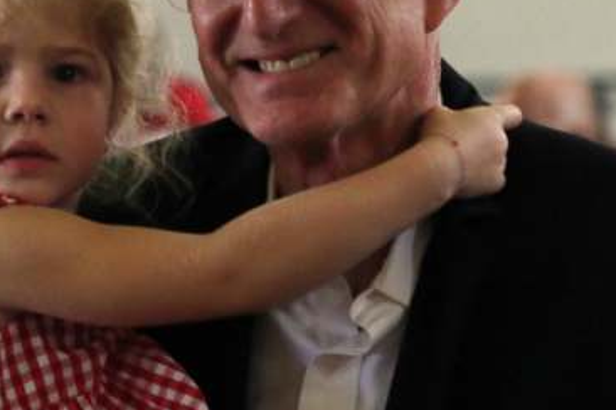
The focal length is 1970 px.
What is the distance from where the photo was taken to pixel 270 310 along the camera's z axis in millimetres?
1776

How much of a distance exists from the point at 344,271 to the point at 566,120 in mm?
3319

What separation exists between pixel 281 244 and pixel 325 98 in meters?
0.16

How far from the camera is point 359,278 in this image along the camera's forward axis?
5.91 feet

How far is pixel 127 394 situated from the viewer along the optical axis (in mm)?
1701

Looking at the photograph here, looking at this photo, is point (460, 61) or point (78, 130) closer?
point (78, 130)

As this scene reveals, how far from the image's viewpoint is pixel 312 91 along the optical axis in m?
1.69

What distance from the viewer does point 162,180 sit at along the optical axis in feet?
6.31

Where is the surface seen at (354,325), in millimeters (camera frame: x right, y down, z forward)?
(42, 108, 1780)

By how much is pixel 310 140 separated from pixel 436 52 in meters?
0.20

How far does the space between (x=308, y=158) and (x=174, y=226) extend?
0.54 ft

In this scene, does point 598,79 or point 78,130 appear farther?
point 598,79

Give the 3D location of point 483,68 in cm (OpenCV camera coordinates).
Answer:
(75, -59, 851)

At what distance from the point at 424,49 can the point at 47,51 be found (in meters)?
0.34

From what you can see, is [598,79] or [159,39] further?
[598,79]

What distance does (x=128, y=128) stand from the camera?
184 cm

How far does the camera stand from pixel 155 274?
1.61 m

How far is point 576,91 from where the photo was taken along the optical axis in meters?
4.96

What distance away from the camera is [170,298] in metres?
1.61

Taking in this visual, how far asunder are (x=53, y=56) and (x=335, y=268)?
12.7 inches

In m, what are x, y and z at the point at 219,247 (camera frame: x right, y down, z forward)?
(-0.07, 0.04, 1.61)
